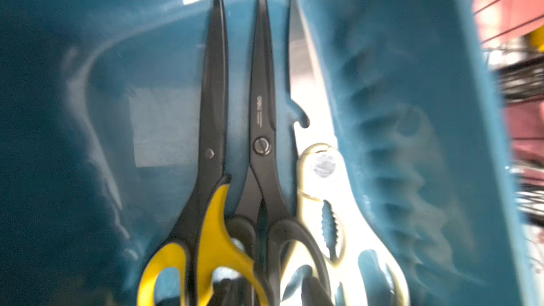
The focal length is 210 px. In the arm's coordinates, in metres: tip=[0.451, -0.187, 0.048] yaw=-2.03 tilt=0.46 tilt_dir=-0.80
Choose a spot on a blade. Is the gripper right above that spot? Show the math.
Blade: pixel (308, 87)
Spot straight below the gripper: (264, 281)
Gap right in the picture ≈ 0.027 m
Gap up in the picture ≈ 0.090 m
Picture right, in the arm's axes = (cos(yaw), sin(yaw)) = (cos(-2.03), sin(-2.03)) = (-0.443, -0.896)
Picture up, in the arm's axes = (-sin(yaw), cos(yaw)) = (0.896, -0.443)
Move = gap right * picture right + gap up * picture up = 0.027 * (-0.443, -0.896) + 0.090 * (0.896, -0.443) = (0.069, -0.064) m
New position = tip + move = (0.451, -0.187) + (0.069, -0.064) = (0.520, -0.251) m
Length of the move = sqrt(0.069^2 + (-0.064)^2) = 0.094 m
Lined up (within 0.02 m)? 0.094 >= 0.02, so no
